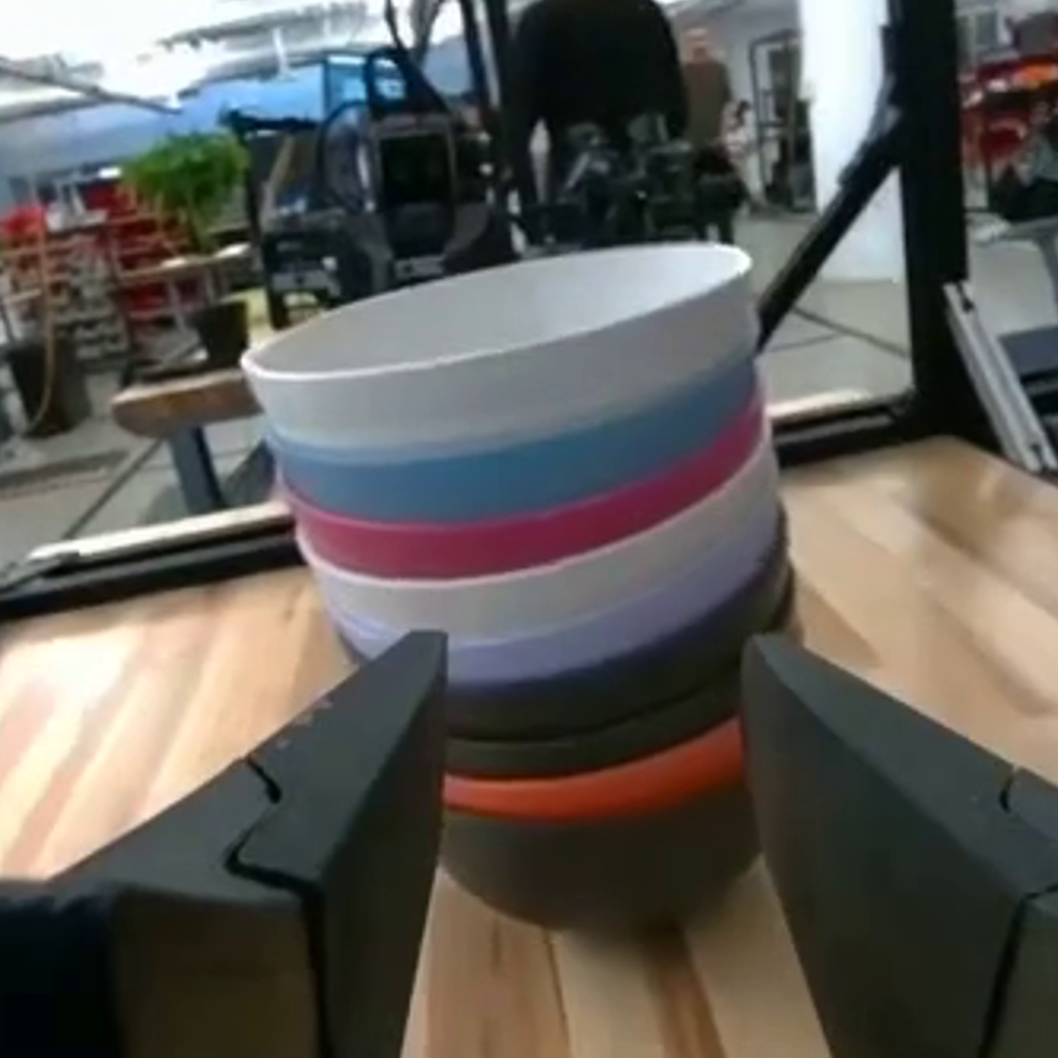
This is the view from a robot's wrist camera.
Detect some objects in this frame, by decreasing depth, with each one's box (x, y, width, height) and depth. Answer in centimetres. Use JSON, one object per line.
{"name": "green potted plant", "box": [121, 133, 127, 115], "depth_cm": 198.4}
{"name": "dark gray bowl", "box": [442, 778, 317, 153], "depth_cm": 30.0}
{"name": "white bowl", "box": [299, 442, 479, 197], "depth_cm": 26.5}
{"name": "pink bowl", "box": [286, 394, 480, 184], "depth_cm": 25.8}

